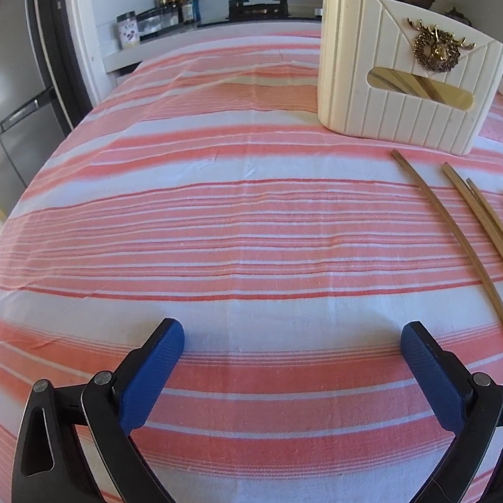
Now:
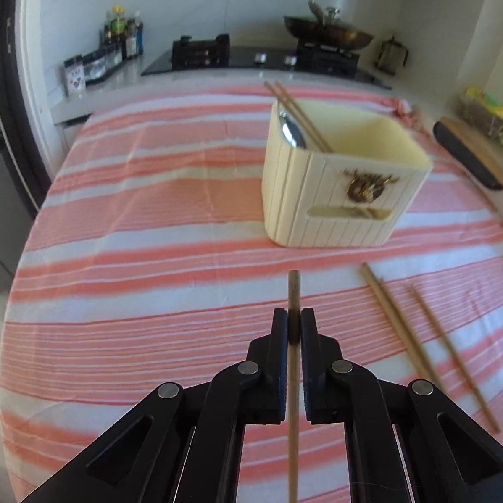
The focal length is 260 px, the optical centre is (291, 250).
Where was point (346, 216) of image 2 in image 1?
[417, 94]
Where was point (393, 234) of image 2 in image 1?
[475, 150]
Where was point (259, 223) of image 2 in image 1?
[312, 114]
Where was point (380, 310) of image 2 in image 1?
[473, 218]
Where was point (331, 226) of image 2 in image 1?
[401, 105]
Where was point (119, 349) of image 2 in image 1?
[99, 227]
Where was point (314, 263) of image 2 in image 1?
[380, 152]
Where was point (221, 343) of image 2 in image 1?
[231, 221]
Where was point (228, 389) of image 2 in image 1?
on the gripper
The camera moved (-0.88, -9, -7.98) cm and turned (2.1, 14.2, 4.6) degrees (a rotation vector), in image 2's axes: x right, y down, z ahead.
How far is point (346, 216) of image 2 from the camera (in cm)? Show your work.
Same point in image 1: (417, 94)
Lens distortion: too large to triangulate
Estimated depth ≈ 26.4 cm
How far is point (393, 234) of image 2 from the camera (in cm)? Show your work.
Same point in image 1: (475, 150)
Lens distortion: too large to triangulate
Estimated depth ≈ 33.7 cm
